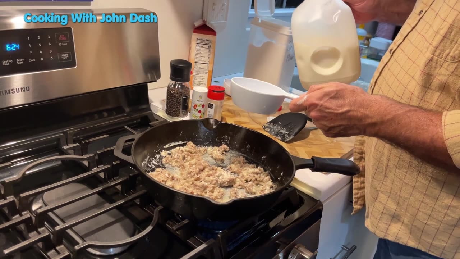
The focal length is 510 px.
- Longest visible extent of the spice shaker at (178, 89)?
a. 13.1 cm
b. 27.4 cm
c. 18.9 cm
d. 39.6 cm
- a
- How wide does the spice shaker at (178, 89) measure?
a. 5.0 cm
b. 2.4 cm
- a
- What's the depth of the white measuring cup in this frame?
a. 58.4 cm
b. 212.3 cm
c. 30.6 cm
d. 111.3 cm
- d
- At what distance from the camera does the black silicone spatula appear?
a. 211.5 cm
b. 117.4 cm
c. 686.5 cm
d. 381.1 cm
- b
